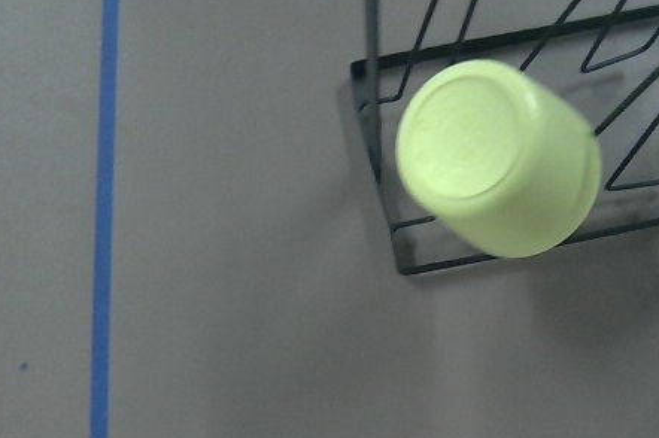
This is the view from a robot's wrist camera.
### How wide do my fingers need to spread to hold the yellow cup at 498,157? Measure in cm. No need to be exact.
6cm

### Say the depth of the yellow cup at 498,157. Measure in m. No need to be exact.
0.25m

